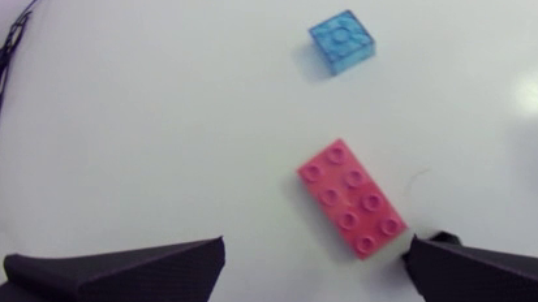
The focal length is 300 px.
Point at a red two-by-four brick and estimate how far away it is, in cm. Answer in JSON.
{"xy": [352, 198], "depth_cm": 15.4}
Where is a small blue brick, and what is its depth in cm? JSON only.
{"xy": [343, 43], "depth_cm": 16.8}
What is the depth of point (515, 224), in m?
0.154
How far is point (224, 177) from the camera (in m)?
0.192
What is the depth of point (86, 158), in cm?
22.3
